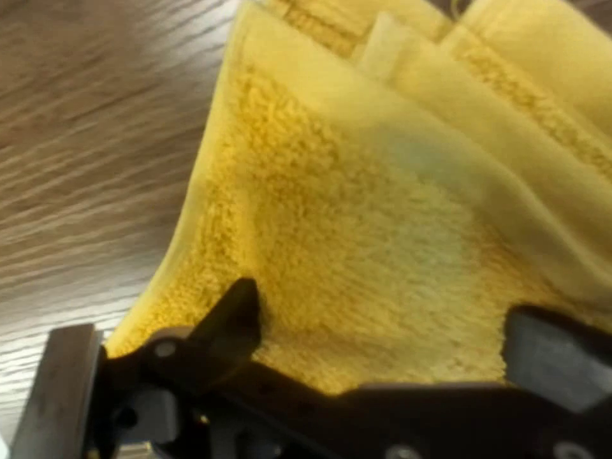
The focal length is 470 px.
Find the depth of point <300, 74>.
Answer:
12.8 cm
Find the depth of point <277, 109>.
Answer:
13.1 cm
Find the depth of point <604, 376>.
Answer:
10.4 cm
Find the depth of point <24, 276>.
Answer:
17.9 cm
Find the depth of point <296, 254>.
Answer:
13.9 cm
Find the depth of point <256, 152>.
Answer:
13.5 cm
